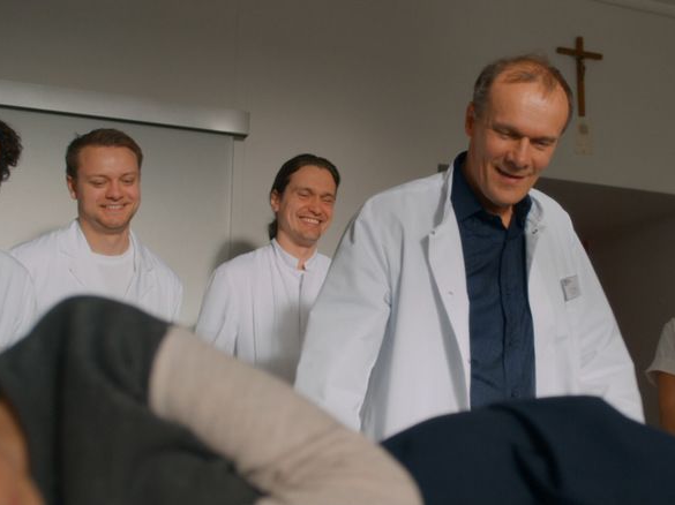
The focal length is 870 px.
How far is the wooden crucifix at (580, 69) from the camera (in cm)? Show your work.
Edges: (561, 46), (584, 117)
Real size ≈ 30.6 cm
Size in the image = √((584 - 561)² + (117 - 46)²) = 75 px
Depth = focal length · real size / size in the image = 870 · 30.6 / 75 = 355.0 cm
